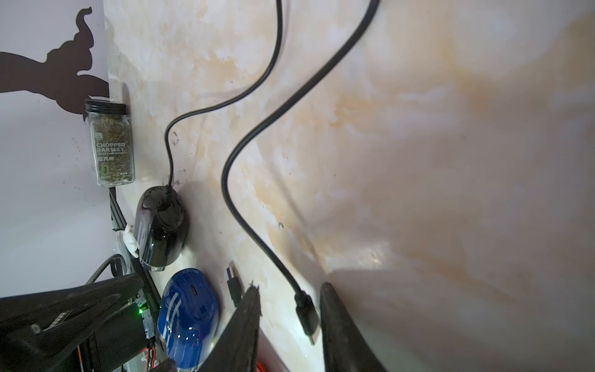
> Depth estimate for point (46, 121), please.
37.7 cm
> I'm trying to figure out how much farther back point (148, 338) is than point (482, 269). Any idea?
22.4 cm
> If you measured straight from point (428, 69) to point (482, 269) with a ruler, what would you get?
5.7 cm
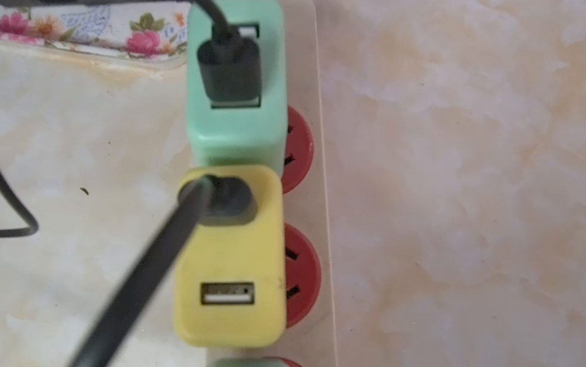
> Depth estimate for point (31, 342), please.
15.0 cm
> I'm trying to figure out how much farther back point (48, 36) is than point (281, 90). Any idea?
8.4 cm
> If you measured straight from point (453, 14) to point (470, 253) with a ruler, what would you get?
11.4 cm
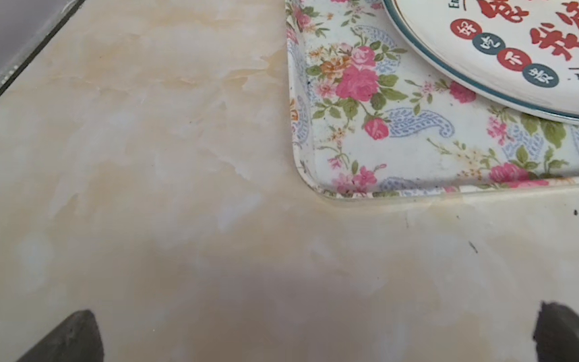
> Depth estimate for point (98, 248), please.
20.6 cm
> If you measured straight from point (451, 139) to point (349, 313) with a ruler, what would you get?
9.4 cm
